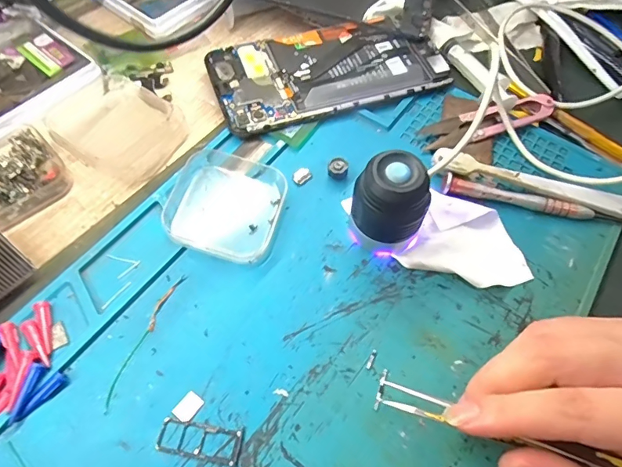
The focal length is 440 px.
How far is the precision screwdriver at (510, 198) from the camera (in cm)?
27.5
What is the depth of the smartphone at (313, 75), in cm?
32.3
